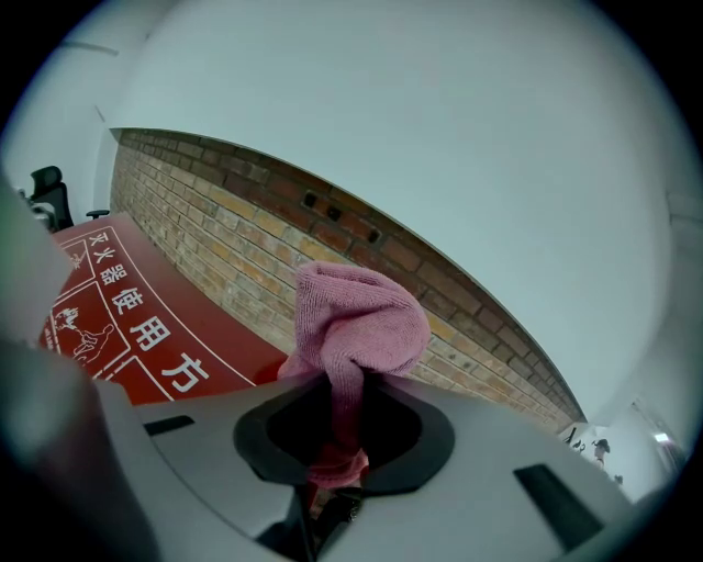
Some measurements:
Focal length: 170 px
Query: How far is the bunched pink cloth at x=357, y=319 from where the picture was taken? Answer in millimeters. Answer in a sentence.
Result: The bunched pink cloth at x=357, y=319 lies at roughly 93mm from the camera.
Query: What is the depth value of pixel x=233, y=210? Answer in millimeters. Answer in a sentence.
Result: Pixel x=233, y=210 has a depth from the camera of 454mm.
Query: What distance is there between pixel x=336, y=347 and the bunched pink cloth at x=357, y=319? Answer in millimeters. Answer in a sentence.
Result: distance from pixel x=336, y=347 to the bunched pink cloth at x=357, y=319 is roughly 19mm
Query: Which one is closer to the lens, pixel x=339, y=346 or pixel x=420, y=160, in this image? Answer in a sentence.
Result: Between pixel x=339, y=346 and pixel x=420, y=160, the one that comes first in depth is pixel x=339, y=346.
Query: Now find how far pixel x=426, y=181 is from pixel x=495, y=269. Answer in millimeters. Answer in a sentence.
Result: Pixel x=426, y=181 lies at a distance from pixel x=495, y=269 of about 224mm.
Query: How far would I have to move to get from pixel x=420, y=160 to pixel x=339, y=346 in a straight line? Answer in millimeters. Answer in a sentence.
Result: The Euclidean distance from pixel x=420, y=160 to pixel x=339, y=346 measures 325mm.
